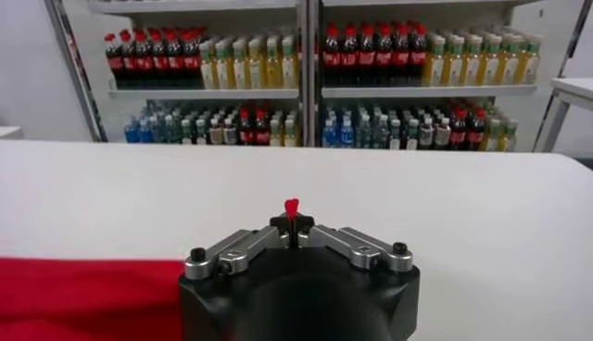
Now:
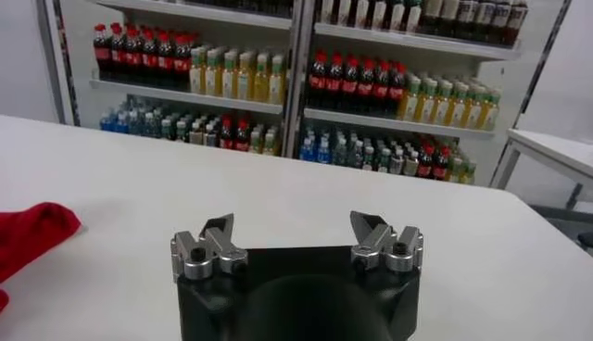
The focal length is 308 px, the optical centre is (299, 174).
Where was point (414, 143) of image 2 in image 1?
[444, 109]
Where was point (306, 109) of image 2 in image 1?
[323, 89]
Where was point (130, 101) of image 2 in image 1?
[149, 106]
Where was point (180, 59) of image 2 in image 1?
[189, 57]
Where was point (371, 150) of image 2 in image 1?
[397, 123]
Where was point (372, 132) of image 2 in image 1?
[397, 104]
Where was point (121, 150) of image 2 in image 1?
[134, 161]
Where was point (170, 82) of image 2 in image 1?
[184, 81]
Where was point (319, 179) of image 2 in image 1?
[340, 167]
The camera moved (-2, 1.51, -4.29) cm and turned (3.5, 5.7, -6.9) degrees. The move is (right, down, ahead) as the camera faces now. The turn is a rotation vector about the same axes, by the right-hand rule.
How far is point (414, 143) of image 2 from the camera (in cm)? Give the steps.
Same point in image 1: (444, 109)
Lens distortion: small
Corrected for the turn = (444, 109) rotated by (-3.5, -5.7, 6.9) degrees = (412, 146)
Disparity in y = 146 - 143 = 3 px, too small to triangulate
Depth ≈ 159.1 cm
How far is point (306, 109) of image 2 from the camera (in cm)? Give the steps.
Same point in image 1: (323, 89)
Lens distortion: small
Corrected for the turn = (323, 89) rotated by (-3.5, -5.7, 6.9) degrees = (301, 111)
Disparity in x = 301 - 306 = -5 px, too small to triangulate
Depth ≈ 136.4 cm
